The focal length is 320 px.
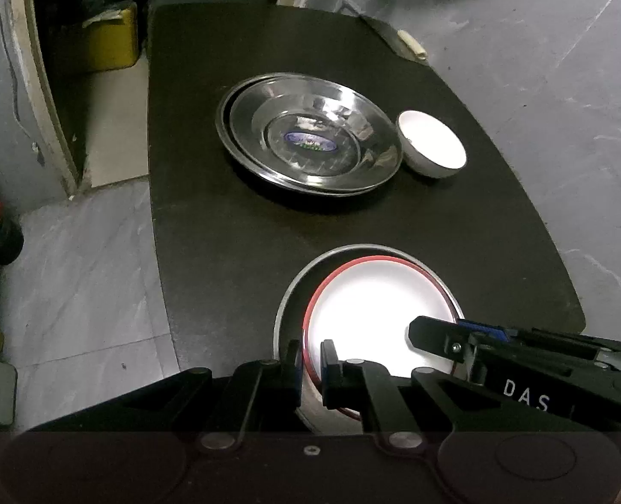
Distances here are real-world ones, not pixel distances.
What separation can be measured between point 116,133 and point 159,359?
97.8 centimetres

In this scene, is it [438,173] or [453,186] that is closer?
[438,173]

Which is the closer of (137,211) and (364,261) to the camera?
(364,261)

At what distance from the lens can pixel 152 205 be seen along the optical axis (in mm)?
229

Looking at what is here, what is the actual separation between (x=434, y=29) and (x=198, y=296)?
622 mm

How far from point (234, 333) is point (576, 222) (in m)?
0.461

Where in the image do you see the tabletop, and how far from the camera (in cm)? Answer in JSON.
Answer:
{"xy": [231, 233], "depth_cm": 23.6}

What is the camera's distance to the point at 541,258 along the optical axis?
34.4cm

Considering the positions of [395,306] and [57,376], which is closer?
[395,306]

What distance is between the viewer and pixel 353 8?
55.1 centimetres

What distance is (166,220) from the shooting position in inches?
8.92

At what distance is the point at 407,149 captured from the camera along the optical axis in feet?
0.985

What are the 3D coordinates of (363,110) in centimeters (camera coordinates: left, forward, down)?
(-5.5, 31.0, -15.0)

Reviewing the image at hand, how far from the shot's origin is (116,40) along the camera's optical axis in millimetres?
1152

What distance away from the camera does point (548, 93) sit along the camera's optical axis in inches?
12.85

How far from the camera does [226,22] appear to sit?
0.399m

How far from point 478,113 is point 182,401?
573 mm

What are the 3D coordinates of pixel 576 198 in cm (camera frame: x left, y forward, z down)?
(-37.3, 33.0, -8.3)
